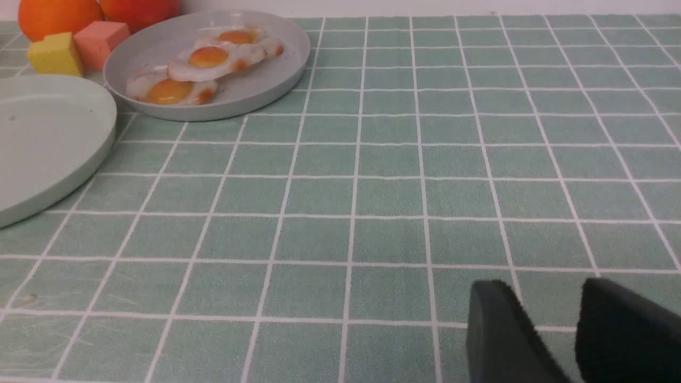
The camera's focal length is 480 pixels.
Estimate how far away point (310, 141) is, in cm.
38.0
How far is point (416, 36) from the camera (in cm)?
50.2
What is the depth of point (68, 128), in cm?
39.3
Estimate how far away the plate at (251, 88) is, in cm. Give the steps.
Real size: about 18.2 cm
Edges: (103, 77), (308, 54)
Size in the image = sqrt((308 - 103)^2 + (77 - 54)^2) = 206 px
Distance from the camera = focal length * real size / size in the image = 480 * 18.2 / 206 = 42.4 cm
